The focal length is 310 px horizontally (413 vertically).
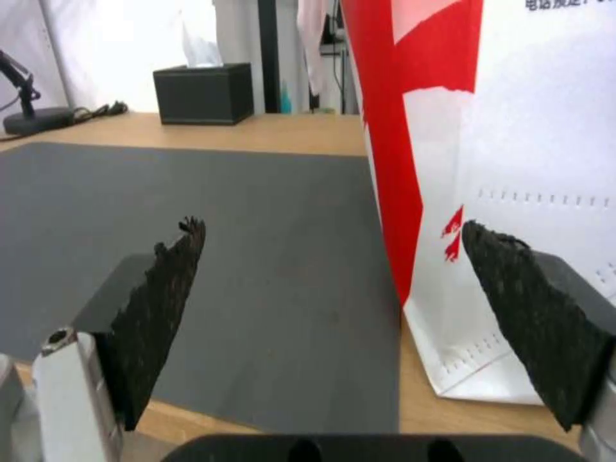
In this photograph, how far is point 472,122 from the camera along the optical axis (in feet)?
0.52

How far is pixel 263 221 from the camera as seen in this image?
377 millimetres

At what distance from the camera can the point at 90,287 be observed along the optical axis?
29.7cm

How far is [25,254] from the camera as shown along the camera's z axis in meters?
0.34

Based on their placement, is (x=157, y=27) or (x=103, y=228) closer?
(x=103, y=228)

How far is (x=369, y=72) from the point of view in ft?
0.66

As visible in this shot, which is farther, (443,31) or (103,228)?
(103,228)

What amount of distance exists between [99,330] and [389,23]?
6.78 inches

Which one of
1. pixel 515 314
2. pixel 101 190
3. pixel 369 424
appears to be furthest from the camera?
pixel 101 190

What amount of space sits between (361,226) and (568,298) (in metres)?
0.28

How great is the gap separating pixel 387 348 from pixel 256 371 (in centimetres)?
9.6

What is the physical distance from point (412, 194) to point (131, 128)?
790mm

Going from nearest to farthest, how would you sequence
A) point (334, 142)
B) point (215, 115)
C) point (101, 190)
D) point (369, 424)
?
point (369, 424) → point (101, 190) → point (334, 142) → point (215, 115)

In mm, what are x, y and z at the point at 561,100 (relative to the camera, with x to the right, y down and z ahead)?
(116, -46, 142)

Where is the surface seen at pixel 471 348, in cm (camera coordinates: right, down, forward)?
(10.9, 5.8, 20.7)

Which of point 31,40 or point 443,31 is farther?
point 31,40

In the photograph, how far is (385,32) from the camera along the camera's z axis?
0.583ft

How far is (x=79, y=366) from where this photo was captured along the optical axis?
0.07m

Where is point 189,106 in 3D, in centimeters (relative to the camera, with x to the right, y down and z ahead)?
(-28.7, -22.8, 74.7)

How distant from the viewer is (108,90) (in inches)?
36.97

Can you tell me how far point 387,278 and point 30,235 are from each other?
1.386 feet

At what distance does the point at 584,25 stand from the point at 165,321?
18.7cm

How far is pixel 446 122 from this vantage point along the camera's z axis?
6.44 inches
